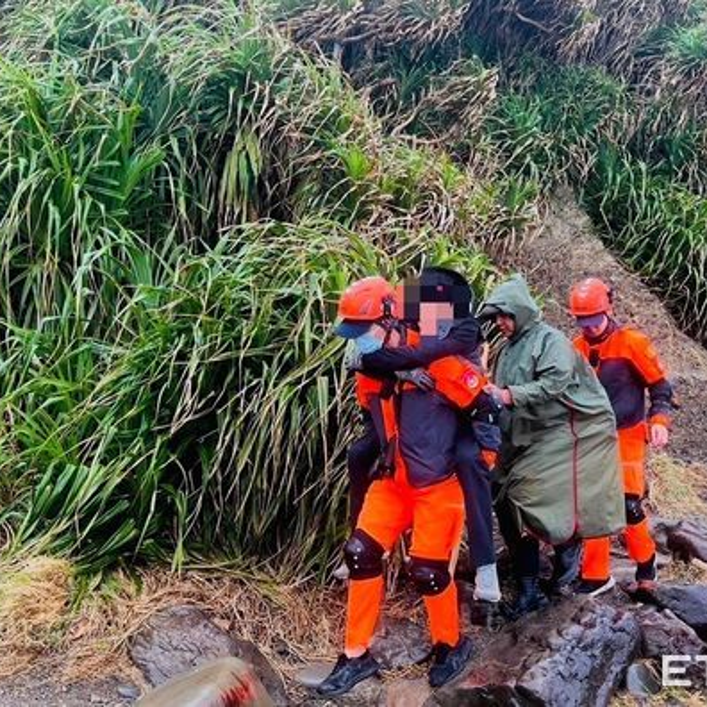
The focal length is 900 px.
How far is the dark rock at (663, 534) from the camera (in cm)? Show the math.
Opposite edges: (664, 518), (664, 552)
True span ≈ 22.6 cm
Apparent span = 552 − 518 = 34 px
Distance = focal length × true span / apparent span = 900 × 22.6 / 34 = 598.2 cm
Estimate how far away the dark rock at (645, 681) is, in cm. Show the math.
Opposite edges: (642, 660), (642, 697)
True span ≈ 16.8 cm
Apparent span = 697 − 660 = 37 px
Distance = focal length × true span / apparent span = 900 × 16.8 / 37 = 408.6 cm
